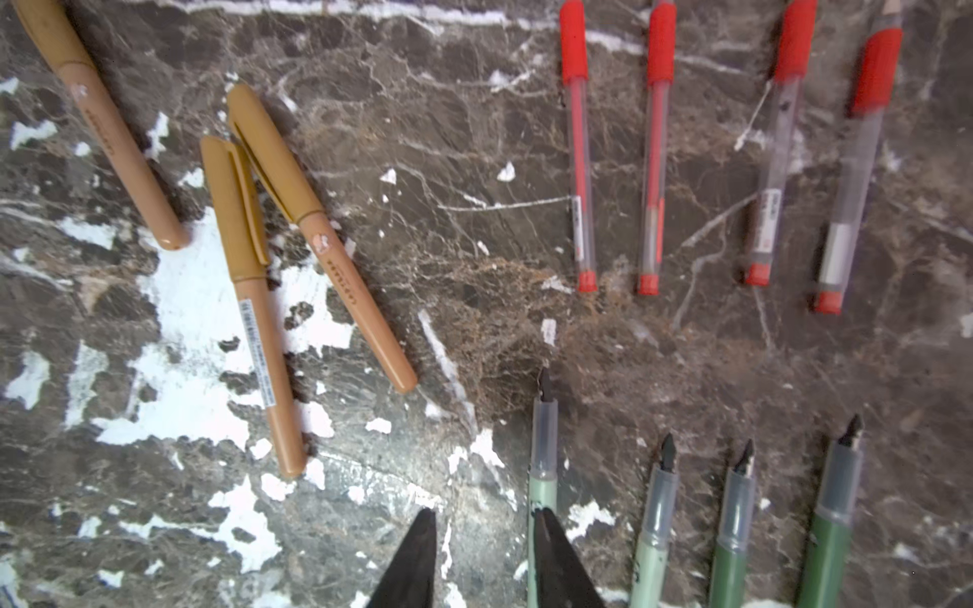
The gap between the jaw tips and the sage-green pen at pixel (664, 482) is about 0.095m.
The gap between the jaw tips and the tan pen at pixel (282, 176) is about 0.138m.
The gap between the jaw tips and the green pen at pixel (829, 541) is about 0.163m.
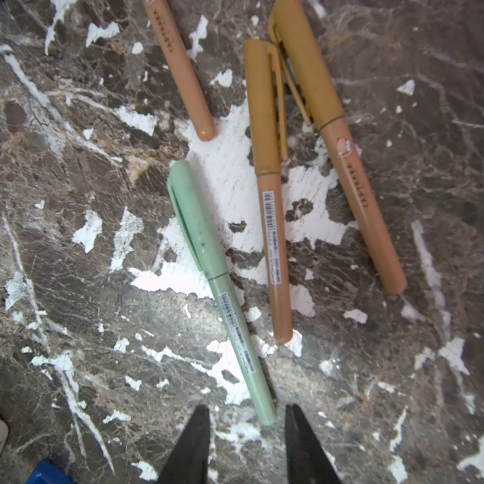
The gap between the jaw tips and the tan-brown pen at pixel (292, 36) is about 0.141m.
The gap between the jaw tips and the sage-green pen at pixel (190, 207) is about 0.084m.
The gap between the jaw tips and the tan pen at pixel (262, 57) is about 0.134m.
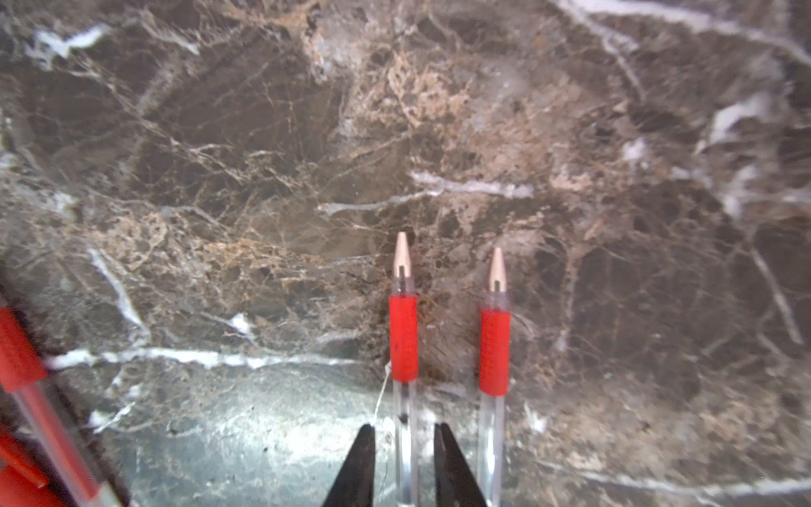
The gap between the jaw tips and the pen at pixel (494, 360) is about 0.038m.
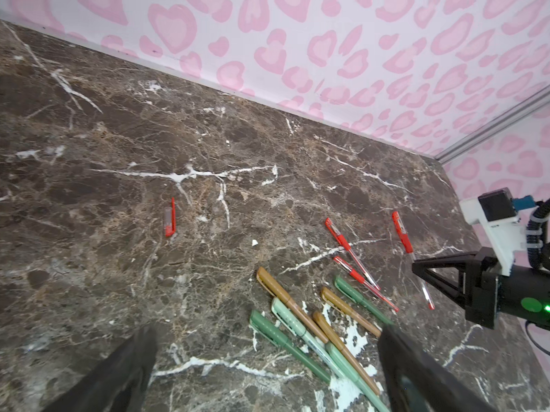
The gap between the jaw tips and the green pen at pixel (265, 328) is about 0.218m.
